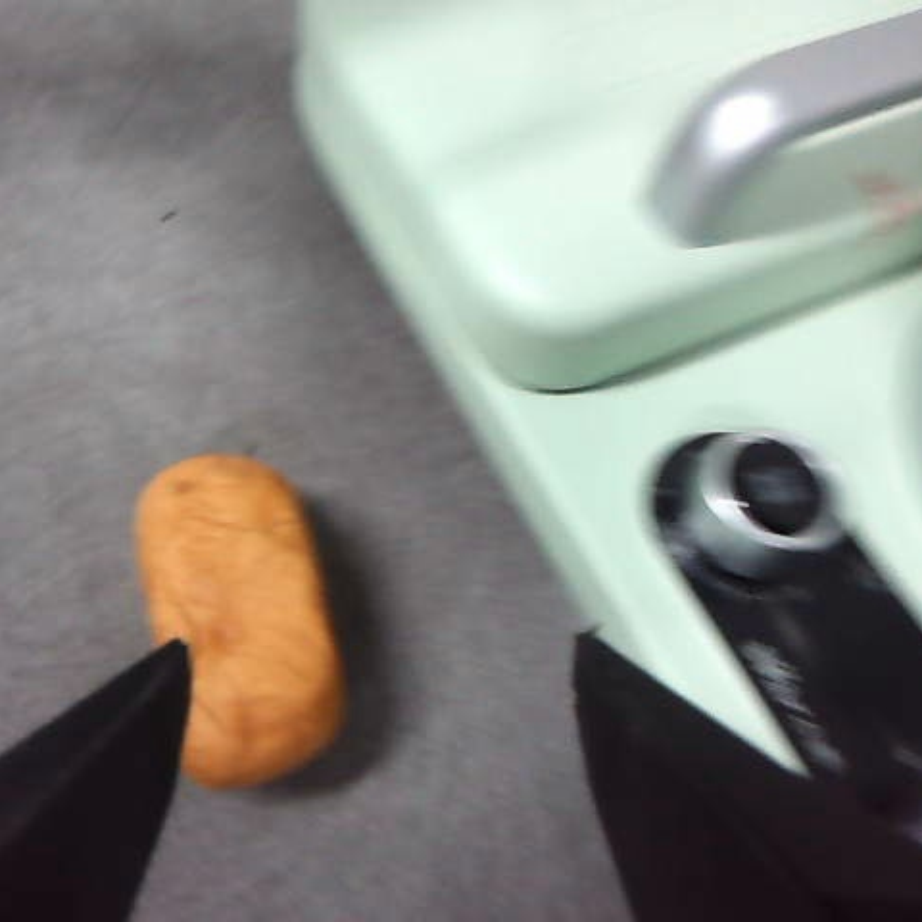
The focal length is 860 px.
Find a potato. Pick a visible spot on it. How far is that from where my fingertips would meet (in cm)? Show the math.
Where the fingertips would meet: pixel (387, 666), depth ~ 12.3 cm
Potato: pixel (221, 529), depth ~ 23.0 cm
Forward = object depth - fingertip depth = 23.0 - 12.3 = 10.7 cm
Right of the fingertips ~ -4.3 cm
Down from the fingertips ~ -1.1 cm
Total distance = sqrt(forward**2 + right**2 + down**2) = sqrt(10.7**2 + (-4.3)**2 + (-1.1)**2) = 11.6 cm
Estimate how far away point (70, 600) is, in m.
0.266
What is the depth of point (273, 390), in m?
0.304
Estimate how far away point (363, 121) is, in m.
0.260
